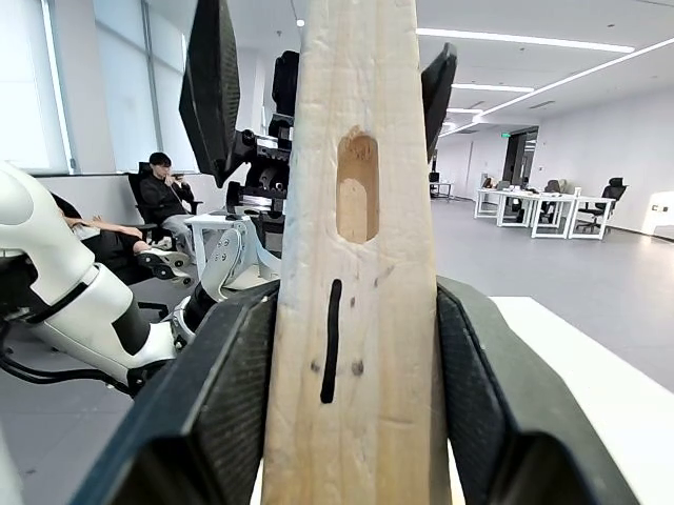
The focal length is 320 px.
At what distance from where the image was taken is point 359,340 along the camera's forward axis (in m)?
0.076

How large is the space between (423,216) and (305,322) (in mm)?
42

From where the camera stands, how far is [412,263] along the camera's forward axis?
81 mm

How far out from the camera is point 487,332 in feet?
0.204

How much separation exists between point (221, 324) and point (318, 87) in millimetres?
73

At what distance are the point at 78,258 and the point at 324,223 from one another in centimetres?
27.2

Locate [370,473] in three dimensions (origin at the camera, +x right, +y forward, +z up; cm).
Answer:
(0.4, 6.9, -4.4)

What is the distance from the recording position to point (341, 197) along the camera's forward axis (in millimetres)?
89

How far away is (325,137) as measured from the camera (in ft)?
0.296

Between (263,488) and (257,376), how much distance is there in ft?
0.079

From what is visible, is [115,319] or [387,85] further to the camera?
[115,319]

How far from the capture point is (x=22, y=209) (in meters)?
0.219

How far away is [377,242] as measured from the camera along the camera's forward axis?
83 mm

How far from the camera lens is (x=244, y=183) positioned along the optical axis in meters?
0.162

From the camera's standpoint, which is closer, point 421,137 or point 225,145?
point 421,137

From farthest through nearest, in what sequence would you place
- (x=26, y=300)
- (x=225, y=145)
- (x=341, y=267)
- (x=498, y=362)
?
(x=26, y=300)
(x=225, y=145)
(x=341, y=267)
(x=498, y=362)

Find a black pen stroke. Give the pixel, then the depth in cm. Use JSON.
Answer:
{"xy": [329, 342], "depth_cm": 7.5}

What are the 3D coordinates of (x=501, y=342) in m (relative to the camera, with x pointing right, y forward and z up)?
(0.029, 0.061, -0.014)
